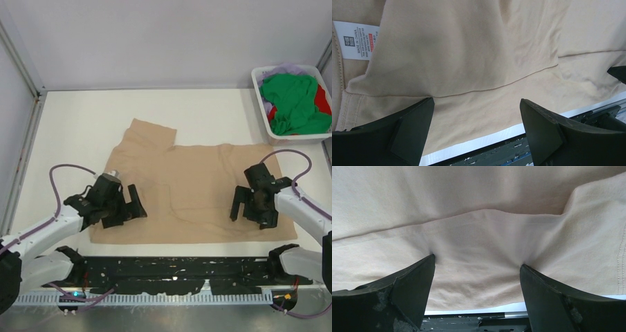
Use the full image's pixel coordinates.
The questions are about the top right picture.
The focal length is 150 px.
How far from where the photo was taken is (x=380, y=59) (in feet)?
0.36

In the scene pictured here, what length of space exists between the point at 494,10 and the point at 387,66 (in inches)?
4.00

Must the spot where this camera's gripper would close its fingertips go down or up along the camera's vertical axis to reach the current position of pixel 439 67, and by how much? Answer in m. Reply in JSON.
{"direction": "up", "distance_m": 0.033}

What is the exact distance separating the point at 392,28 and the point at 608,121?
1.737 ft

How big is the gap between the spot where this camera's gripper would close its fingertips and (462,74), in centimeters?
3.0

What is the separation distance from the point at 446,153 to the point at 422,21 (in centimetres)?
16.9

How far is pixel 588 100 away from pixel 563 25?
8.42 inches

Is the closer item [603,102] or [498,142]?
[498,142]

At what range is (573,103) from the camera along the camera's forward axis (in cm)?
29.9

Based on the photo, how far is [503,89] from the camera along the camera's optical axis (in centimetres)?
19.1

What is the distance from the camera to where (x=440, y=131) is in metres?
0.17

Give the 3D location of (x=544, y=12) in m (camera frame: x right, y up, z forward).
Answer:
(0.073, 0.080, 0.166)

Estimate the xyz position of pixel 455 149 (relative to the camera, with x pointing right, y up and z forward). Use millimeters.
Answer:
(-33, -91, 207)

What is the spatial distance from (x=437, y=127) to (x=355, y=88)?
0.09 metres

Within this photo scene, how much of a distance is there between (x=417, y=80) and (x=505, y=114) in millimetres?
134

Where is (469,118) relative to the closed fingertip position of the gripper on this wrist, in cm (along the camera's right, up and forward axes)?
(-0.8, -2.6, 3.8)

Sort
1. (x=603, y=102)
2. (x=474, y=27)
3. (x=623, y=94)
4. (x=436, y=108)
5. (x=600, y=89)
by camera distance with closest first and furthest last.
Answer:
(x=474, y=27) < (x=436, y=108) < (x=600, y=89) < (x=603, y=102) < (x=623, y=94)

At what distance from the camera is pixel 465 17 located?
12.9 cm

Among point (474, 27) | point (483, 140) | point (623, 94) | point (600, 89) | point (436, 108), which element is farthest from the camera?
point (623, 94)

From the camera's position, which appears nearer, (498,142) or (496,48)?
(496,48)

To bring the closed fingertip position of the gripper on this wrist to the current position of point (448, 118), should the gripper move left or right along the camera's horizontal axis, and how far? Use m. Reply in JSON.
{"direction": "left", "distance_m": 0.032}

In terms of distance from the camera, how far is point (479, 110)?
18.9 cm

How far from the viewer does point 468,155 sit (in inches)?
9.08

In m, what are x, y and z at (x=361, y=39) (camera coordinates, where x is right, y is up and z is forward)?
(-0.083, 0.031, 0.105)

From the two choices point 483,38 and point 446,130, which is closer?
point 483,38

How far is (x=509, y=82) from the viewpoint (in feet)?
0.62

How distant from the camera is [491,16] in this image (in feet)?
0.45
